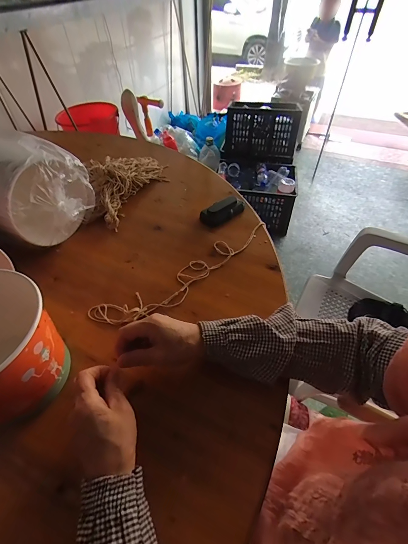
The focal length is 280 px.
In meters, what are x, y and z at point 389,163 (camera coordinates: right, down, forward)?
(1.551, -0.901, 2.299)

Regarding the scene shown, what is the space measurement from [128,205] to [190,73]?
2159 millimetres

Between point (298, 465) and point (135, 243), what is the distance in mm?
482

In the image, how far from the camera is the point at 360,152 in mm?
2403

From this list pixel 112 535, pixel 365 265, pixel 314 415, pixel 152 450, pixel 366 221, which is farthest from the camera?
pixel 366 221

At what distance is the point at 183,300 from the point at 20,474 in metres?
0.30

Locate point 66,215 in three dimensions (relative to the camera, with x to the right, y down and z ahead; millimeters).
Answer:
(-244, -100, 488)

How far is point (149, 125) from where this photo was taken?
146.1 cm

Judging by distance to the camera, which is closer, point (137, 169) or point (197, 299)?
point (197, 299)

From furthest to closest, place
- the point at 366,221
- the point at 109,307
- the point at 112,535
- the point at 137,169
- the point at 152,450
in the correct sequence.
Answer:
the point at 366,221, the point at 137,169, the point at 109,307, the point at 152,450, the point at 112,535

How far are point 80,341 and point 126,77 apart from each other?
201.9cm

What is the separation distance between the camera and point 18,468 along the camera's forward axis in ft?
1.04

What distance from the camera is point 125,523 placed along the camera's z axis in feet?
0.78

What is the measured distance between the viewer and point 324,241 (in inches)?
66.12

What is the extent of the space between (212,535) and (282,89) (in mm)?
2659

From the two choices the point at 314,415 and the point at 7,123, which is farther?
the point at 7,123

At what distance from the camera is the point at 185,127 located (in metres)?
2.41

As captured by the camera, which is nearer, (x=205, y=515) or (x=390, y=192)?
(x=205, y=515)

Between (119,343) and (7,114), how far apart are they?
143.2 cm

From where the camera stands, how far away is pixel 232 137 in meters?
1.70

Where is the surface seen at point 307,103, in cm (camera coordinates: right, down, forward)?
(81.3, -132.7, 217.6)

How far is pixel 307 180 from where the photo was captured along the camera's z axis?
2.10 metres

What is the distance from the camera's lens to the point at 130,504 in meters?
0.25
